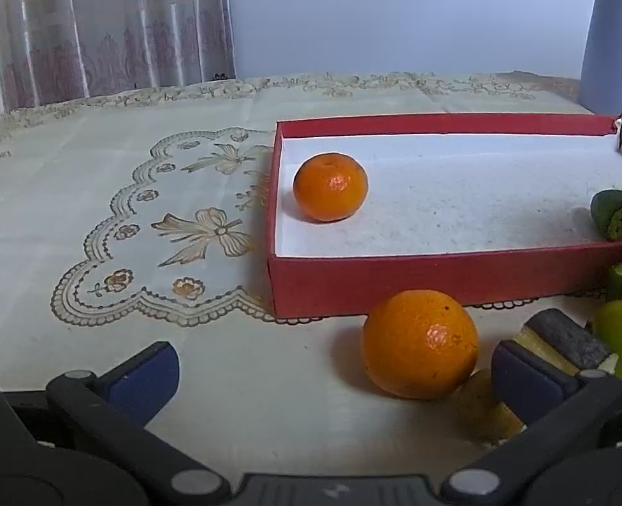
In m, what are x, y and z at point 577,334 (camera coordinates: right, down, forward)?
(0.097, 0.031, 0.152)

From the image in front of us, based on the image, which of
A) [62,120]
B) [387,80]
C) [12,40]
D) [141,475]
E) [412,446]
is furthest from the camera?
[12,40]

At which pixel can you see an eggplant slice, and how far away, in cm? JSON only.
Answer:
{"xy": [566, 343], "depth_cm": 15.0}

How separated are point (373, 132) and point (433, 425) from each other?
0.25m

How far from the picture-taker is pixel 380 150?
35.8 cm

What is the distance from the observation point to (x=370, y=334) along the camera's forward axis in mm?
166

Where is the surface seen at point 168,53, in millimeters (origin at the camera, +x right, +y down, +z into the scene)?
(-382, -518, 1138)

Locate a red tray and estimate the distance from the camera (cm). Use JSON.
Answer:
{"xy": [509, 273], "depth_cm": 20.3}

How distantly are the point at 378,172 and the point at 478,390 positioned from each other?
8.51 inches

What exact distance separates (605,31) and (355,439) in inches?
21.43

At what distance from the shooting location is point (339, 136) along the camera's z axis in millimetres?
357

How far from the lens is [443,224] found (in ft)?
0.91

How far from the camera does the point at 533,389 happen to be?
0.11 metres

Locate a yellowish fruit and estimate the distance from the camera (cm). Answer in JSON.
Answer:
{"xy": [480, 410], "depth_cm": 14.6}

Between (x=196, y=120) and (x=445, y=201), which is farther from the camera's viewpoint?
(x=196, y=120)

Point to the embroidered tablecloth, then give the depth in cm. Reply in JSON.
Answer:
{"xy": [31, 235], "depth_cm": 29.3}

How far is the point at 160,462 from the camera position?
0.07 m

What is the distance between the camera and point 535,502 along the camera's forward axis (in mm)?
53

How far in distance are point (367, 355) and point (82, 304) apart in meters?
0.15

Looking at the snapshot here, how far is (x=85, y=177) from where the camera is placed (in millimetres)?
372

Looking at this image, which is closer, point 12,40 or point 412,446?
point 412,446
